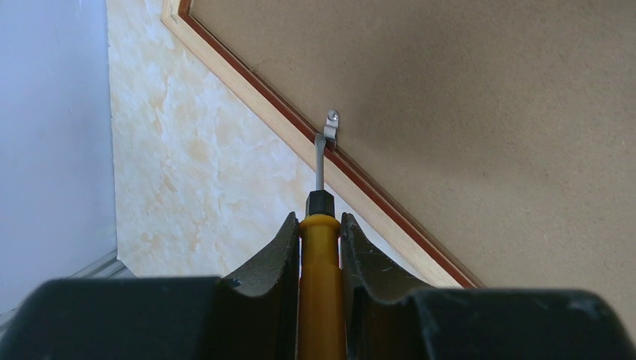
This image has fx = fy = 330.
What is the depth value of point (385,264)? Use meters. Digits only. 0.089
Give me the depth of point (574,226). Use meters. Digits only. 0.137
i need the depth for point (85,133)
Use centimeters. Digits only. 34.4
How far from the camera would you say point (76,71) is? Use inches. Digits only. 11.6
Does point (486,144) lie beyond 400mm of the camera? No.
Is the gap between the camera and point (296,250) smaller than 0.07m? No.
